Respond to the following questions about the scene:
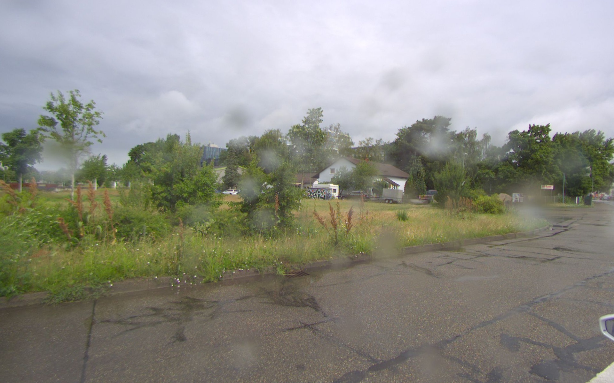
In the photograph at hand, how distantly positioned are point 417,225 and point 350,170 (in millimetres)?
44380

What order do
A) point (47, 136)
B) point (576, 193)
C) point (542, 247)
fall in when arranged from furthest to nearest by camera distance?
point (576, 193) → point (47, 136) → point (542, 247)

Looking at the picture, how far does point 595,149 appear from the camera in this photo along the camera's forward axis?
59008 millimetres

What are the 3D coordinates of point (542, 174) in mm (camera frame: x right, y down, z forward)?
(29714, -2411, 40095)

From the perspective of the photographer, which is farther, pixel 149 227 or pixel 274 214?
pixel 274 214

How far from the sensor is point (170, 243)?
259 inches

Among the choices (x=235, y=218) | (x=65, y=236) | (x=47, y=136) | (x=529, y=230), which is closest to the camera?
(x=65, y=236)

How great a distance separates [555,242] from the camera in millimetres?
10177

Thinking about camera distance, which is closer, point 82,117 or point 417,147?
point 82,117

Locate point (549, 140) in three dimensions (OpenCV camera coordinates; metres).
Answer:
(28.88, -6.12, 37.86)

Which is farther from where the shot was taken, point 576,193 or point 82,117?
point 576,193

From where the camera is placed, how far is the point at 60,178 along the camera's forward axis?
71.4m

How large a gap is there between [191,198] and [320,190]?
108 feet

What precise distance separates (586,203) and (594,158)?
23.4 m

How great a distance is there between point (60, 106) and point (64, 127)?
46.4 inches

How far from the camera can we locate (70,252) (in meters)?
5.69

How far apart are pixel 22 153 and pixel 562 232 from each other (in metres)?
35.9

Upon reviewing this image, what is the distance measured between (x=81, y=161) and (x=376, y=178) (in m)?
52.3

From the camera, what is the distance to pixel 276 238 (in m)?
8.45

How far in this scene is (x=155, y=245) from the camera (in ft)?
19.6

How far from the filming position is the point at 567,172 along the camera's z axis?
1681 inches

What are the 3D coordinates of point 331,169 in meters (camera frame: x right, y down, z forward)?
(4.27, -4.59, 61.75)

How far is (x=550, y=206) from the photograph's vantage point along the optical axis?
34624 millimetres
